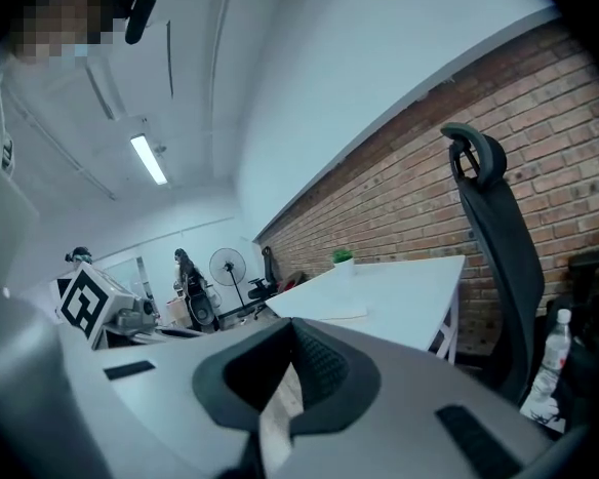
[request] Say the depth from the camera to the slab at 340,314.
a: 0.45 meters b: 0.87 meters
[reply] a
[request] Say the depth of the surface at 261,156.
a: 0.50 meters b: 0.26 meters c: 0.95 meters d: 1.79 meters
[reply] d
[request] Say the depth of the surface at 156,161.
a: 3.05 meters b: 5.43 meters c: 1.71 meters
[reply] c
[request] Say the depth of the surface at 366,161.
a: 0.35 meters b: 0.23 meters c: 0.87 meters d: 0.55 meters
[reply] c
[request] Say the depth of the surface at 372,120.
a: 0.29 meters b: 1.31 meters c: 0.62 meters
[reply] c
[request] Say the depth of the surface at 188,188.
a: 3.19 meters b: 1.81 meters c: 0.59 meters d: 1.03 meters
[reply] a
